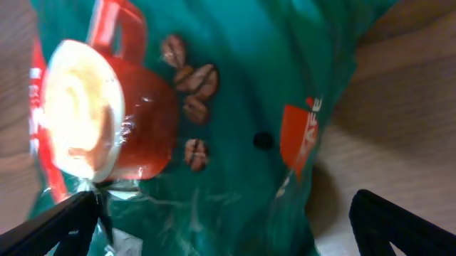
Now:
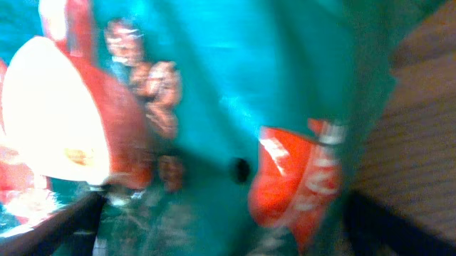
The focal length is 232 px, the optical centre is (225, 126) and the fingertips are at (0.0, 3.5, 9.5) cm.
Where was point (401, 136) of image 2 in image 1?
[360, 100]
